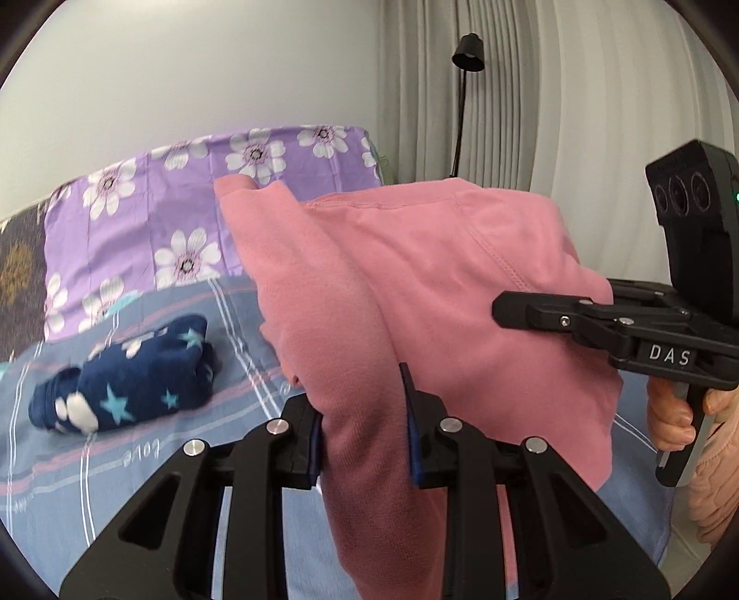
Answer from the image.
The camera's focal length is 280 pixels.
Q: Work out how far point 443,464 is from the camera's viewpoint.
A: Somewhere near 6.1 cm.
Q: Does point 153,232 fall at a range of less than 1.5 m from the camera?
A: Yes
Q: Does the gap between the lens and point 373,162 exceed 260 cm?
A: No
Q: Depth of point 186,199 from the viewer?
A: About 78.9 cm from the camera.
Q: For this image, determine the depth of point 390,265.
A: It's roughly 16.0 cm from the lens.
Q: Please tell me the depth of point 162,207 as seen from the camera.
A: Maybe 74.1 cm.
